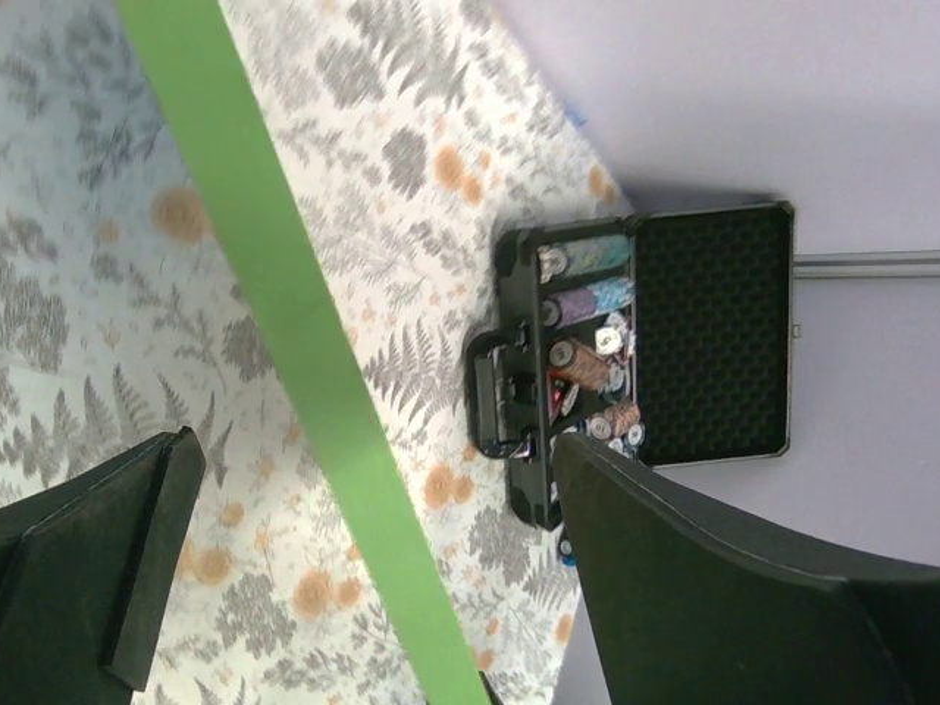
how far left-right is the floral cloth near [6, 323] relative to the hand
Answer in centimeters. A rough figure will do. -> Left 21cm
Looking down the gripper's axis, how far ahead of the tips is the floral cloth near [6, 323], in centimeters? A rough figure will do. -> 16cm
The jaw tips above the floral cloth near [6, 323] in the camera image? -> No
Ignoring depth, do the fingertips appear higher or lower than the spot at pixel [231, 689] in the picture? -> Higher
